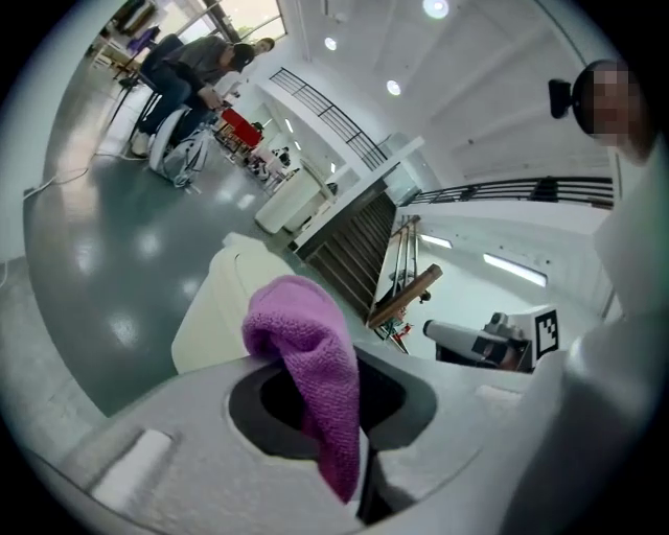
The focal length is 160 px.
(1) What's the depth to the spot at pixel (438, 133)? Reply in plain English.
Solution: It's roughly 13.9 ft from the lens.
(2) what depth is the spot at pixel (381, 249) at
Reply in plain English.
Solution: Maybe 11.0 ft.
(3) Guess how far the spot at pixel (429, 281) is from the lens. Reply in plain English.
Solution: The depth is 6.2 ft.
